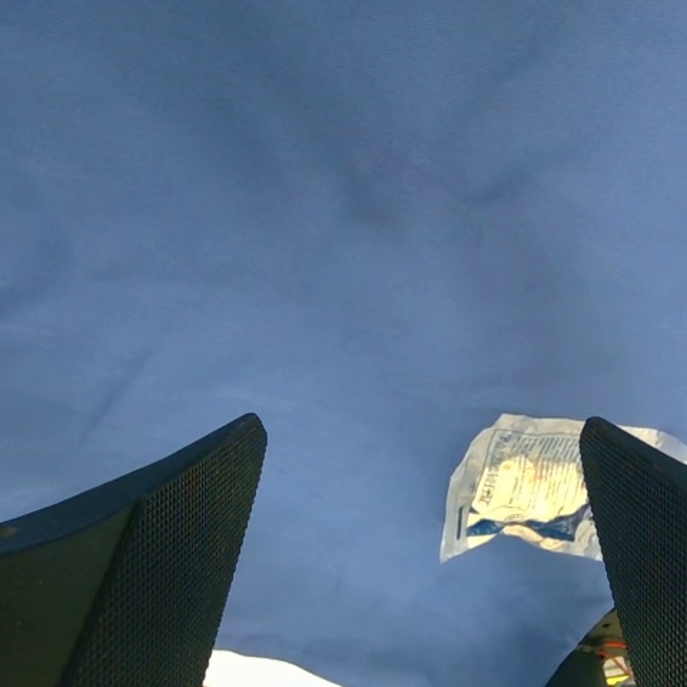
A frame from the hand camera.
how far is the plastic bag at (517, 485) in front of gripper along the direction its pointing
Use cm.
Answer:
6.2 centimetres.
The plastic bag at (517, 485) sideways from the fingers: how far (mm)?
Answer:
51 millimetres to the right.
